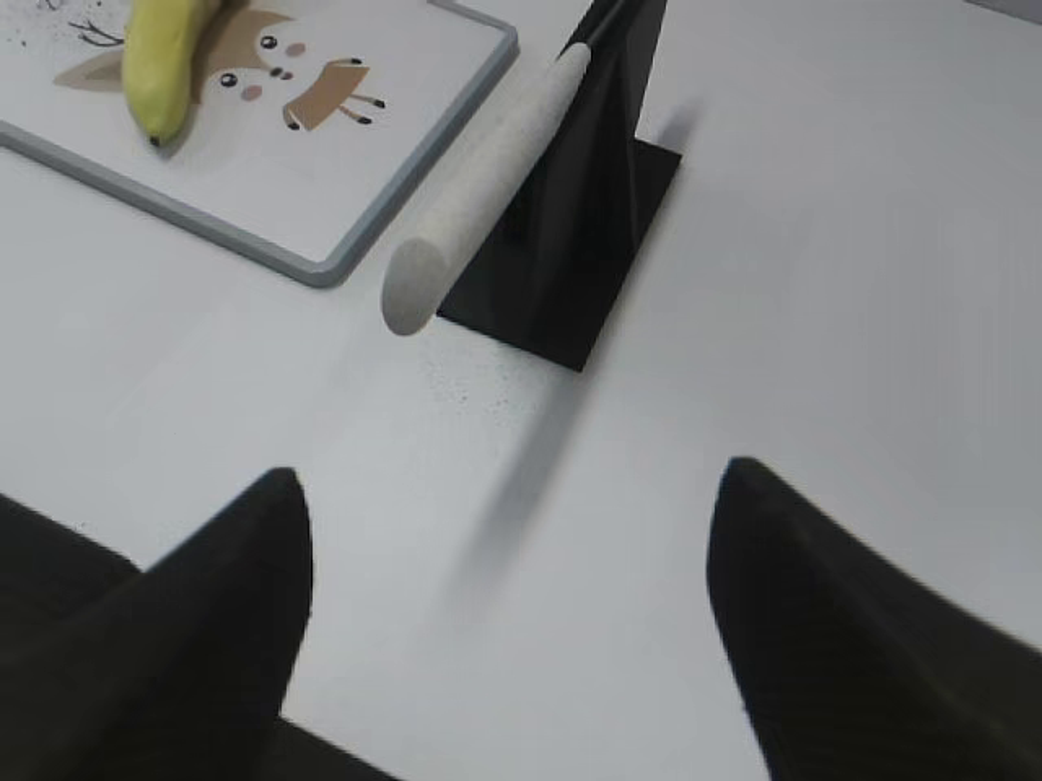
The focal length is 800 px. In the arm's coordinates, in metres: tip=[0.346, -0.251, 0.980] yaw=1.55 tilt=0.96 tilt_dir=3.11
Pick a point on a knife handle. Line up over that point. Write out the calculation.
Knife handle: at (481, 171)
Spot straight below the gripper: (503, 716)
Offset right in the image: about -0.007 m
Offset up in the image: about 0.137 m
Image right, in the arm's axes = (cos(yaw), sin(yaw)) = (cos(1.55), sin(1.55)) = (0.021, 1.000)
Image up, in the arm's axes = (-sin(yaw), cos(yaw)) = (-1.000, 0.021)
Move = offset right * image right + offset up * image up = -0.007 * (0.021, 1.000) + 0.137 * (-1.000, 0.021) = (-0.137, -0.004) m
Target = tip + move = (0.346, -0.251) + (-0.137, -0.004) = (0.209, -0.255) m
Length of the move = sqrt((-0.137)^2 + (-0.004)^2) = 0.137 m
Already lined up (within 0.02 m)? 0.137 >= 0.02, so no
